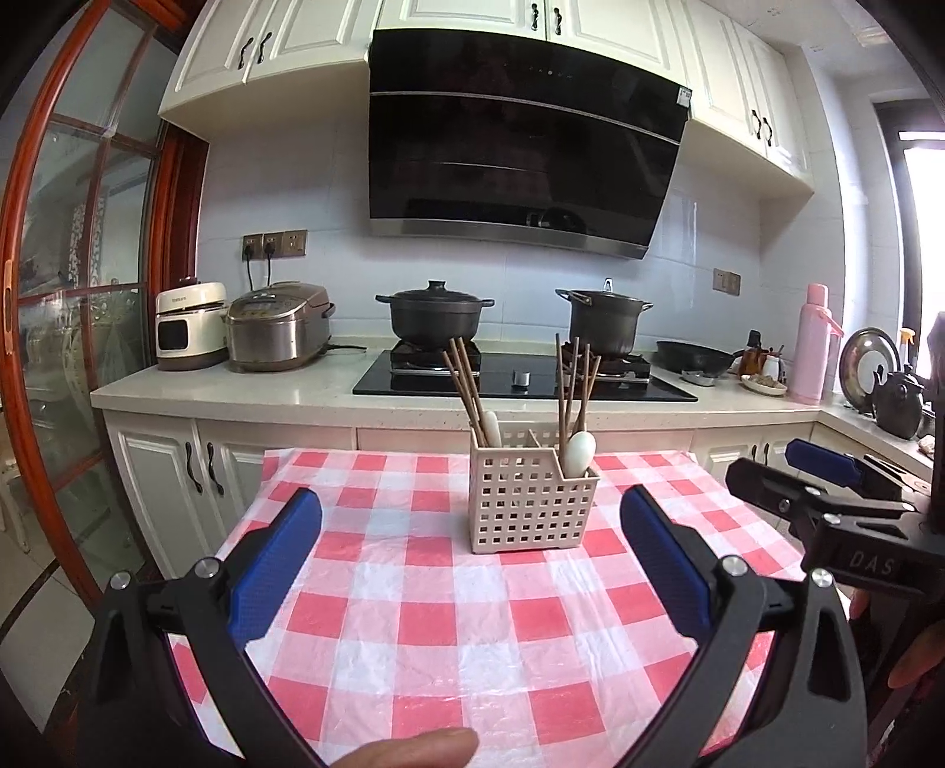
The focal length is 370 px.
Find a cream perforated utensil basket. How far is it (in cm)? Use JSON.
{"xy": [523, 505], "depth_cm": 39.1}
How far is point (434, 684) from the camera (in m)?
0.231
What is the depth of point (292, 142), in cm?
94.6
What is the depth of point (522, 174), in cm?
89.0
